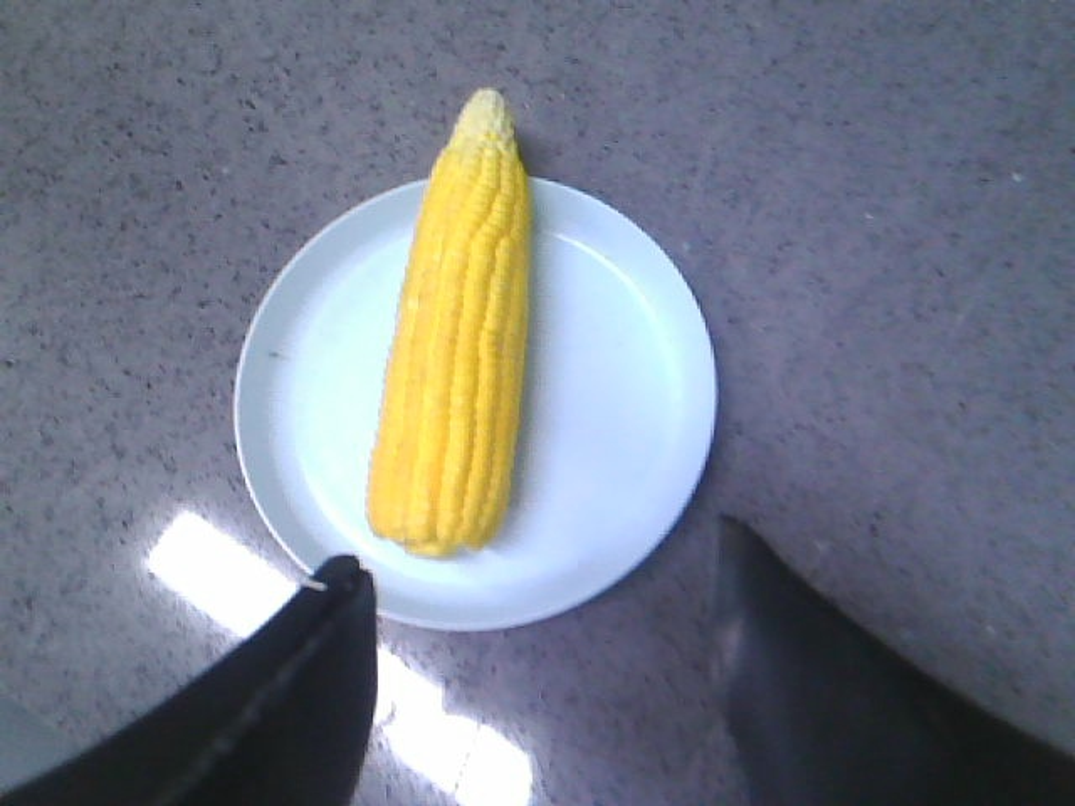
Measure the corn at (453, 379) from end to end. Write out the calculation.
Actual size ~ 18.1 cm
Edge pixels: (429, 554), (495, 92)
Apparent size = sqrt((495 - 429)**2 + (554 - 92)**2) = 467 px
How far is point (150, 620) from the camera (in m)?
0.316
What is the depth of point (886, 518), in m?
0.320
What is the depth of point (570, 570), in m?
0.308
